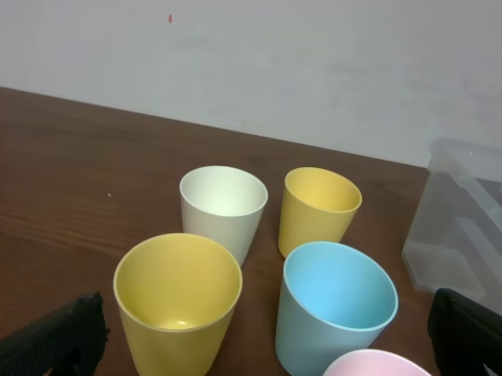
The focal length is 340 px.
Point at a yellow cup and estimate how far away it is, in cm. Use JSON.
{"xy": [322, 196], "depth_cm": 35.8}
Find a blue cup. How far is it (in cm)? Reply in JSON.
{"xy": [338, 298], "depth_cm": 27.2}
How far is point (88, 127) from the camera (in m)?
0.528
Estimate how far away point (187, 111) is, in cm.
58.9
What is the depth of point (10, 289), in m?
0.272
